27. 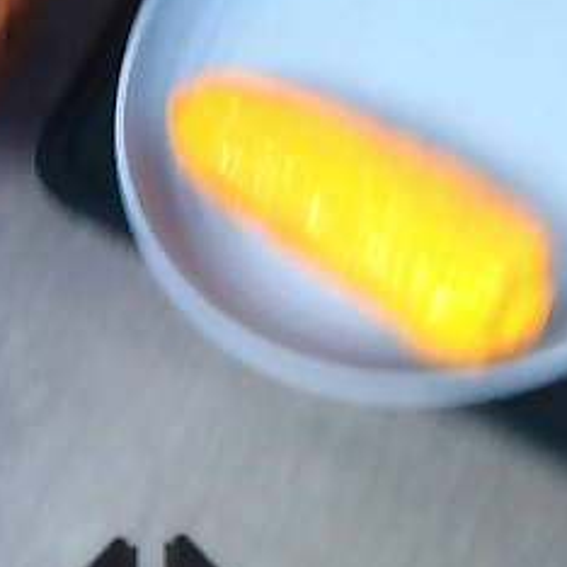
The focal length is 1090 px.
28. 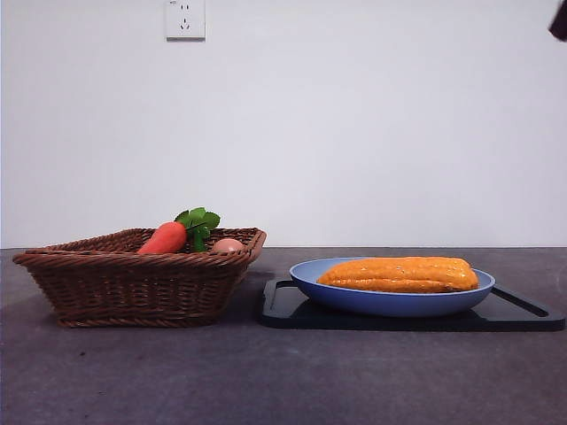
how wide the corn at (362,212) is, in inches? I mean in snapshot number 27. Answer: Approximately 1.9 in.
